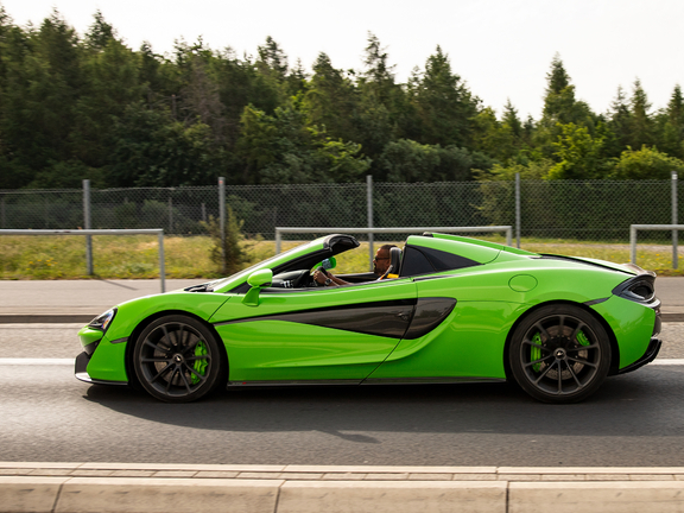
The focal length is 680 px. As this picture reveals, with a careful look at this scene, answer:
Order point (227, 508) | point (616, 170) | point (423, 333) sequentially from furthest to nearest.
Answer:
point (616, 170)
point (423, 333)
point (227, 508)

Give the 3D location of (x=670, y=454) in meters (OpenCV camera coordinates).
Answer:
(1.89, 1.14, 3.92)

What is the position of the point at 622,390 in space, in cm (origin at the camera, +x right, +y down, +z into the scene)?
(218, 104, 527)

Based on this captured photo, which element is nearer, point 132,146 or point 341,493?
point 341,493

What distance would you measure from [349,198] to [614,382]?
9998mm

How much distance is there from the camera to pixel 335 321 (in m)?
4.80

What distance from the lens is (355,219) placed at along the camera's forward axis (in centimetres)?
1505

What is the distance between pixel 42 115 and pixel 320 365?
141 ft

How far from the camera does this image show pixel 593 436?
4223 millimetres

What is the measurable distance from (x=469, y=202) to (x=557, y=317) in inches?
395

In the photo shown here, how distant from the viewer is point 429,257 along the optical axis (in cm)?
502

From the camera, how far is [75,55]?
4478cm

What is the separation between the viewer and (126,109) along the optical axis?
4278cm

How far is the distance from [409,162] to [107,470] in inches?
1595

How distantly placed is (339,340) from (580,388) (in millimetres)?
1733

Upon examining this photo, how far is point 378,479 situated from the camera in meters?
3.32

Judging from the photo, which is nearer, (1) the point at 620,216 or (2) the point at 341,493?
(2) the point at 341,493

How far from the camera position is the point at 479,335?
4715mm

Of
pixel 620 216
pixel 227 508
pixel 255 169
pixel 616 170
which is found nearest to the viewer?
pixel 227 508

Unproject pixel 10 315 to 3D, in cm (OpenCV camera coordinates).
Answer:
(-446, 79, 913)

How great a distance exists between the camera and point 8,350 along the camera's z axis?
7.24 metres

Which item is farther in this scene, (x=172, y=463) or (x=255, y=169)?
(x=255, y=169)

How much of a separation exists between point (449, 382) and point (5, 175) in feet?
136
